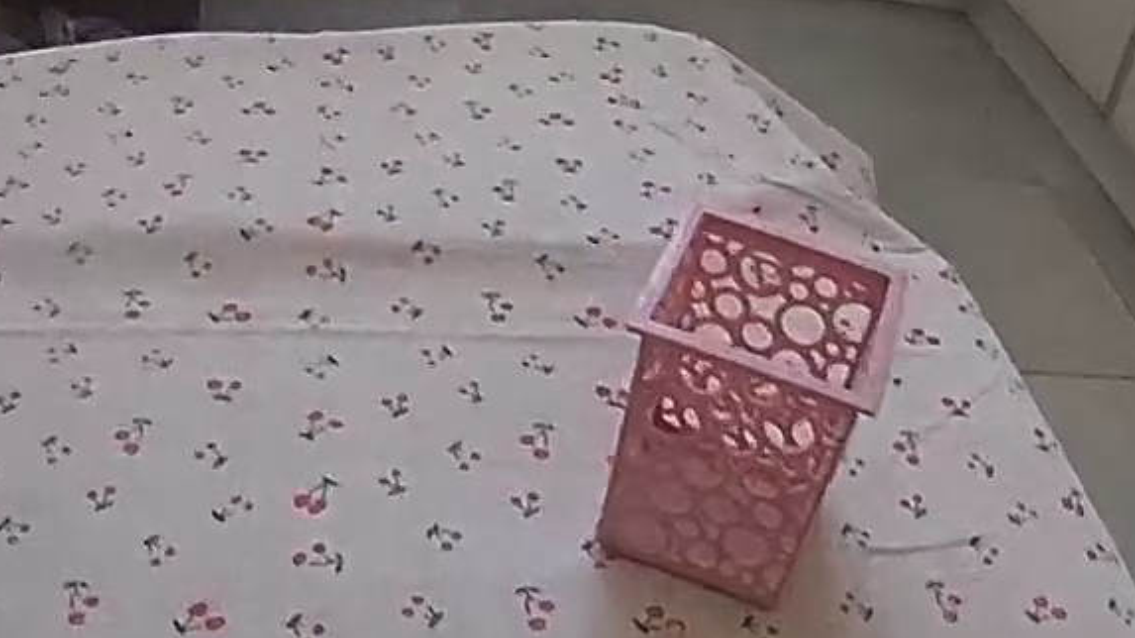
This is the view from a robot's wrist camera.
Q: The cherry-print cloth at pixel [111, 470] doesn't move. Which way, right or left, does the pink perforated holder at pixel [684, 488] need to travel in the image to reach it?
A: left
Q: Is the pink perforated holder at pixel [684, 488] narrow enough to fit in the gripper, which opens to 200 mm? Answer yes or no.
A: yes
